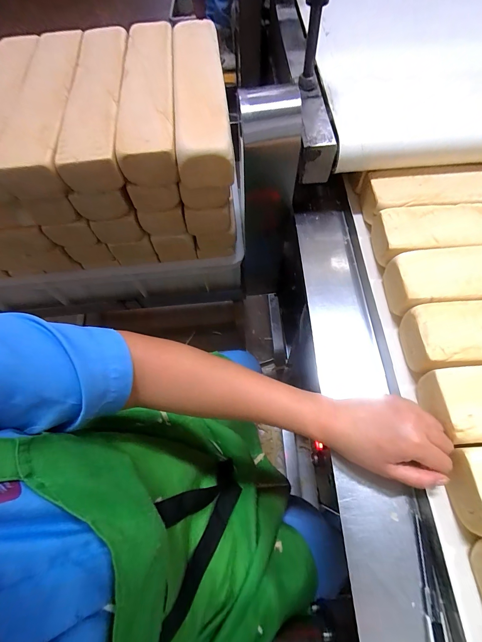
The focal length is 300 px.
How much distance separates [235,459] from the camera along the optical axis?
547mm

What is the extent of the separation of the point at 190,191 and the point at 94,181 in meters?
0.130

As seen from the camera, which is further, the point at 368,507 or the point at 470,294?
the point at 470,294

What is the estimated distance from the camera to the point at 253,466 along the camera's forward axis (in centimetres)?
56.4

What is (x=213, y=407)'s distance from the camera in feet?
1.022

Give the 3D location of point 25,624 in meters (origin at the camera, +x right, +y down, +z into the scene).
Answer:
(-0.131, 0.184, 0.180)

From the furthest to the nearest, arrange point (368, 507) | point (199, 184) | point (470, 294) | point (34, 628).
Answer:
point (199, 184) → point (470, 294) → point (368, 507) → point (34, 628)

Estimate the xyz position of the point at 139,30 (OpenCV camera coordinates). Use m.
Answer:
(-0.177, -0.508, 0.518)

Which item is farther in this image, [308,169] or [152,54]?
[152,54]

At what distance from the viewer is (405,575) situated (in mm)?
279

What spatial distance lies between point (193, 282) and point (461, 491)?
1.767 feet

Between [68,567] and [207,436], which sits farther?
[207,436]

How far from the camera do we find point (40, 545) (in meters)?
0.207

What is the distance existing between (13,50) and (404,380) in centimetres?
83.7

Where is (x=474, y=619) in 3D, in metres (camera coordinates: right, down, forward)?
(0.211, 0.269, 0.267)

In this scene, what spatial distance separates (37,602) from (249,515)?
34.9cm

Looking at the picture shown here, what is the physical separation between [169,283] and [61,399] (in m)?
0.419

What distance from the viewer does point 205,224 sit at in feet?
1.673

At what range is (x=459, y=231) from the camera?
1.285ft

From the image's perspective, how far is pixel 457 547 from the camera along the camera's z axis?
0.292 metres

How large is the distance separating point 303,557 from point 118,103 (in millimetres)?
756

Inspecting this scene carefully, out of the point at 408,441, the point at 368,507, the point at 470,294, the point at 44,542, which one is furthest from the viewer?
the point at 470,294

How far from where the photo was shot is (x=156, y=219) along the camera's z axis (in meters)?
0.496
